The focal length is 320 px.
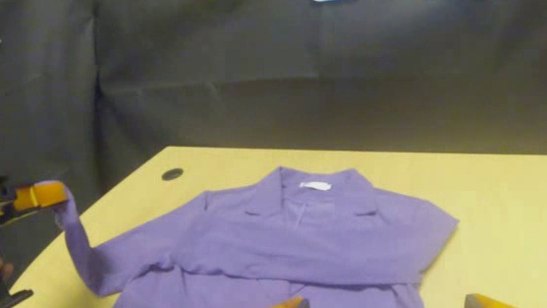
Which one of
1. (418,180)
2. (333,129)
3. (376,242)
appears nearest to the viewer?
(376,242)

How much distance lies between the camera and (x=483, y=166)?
0.487 meters

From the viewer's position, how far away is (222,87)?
0.742 metres

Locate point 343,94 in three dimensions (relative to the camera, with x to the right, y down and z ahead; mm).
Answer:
(136, -135, 613)

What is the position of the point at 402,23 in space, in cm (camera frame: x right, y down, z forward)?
(21.4, -27.3, 49.1)

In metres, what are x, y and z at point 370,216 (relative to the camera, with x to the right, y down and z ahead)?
(0.136, 0.103, 0.428)

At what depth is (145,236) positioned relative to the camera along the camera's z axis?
49.6cm

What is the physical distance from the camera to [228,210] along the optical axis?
20.94 inches

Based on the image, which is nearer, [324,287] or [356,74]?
[324,287]

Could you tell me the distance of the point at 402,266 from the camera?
0.303 metres

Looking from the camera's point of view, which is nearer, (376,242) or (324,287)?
(324,287)

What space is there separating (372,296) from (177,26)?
2.547ft

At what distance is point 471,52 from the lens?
1.489ft

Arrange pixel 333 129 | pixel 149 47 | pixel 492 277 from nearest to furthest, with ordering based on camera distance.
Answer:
pixel 492 277
pixel 333 129
pixel 149 47

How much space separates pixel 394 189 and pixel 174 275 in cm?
37.6

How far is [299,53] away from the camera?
61.8 cm

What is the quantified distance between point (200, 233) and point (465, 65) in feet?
1.837

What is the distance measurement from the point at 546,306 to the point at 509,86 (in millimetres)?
451

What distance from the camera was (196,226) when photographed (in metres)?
0.498

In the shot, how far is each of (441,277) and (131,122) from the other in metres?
0.942

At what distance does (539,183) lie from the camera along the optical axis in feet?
1.286

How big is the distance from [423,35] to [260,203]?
17.31 inches

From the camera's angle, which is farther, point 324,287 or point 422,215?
point 422,215
